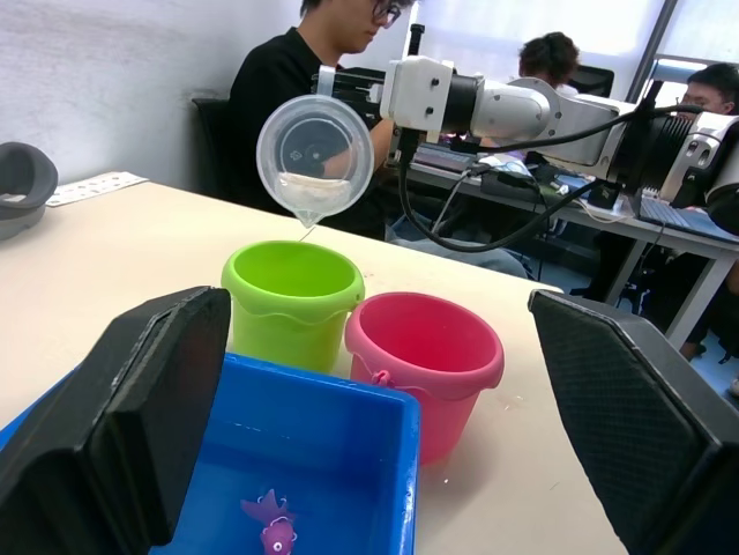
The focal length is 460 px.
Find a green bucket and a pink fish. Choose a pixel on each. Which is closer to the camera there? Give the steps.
Green bucket: at (319, 282), depth ~ 39.8 cm
Pink fish: at (278, 534), depth ~ 23.4 cm
Depths: 23.4 < 39.8
Closer: pink fish
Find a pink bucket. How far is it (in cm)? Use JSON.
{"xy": [422, 346], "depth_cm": 36.6}
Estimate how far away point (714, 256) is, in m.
1.042
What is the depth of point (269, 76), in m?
0.936
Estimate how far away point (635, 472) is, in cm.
6.6
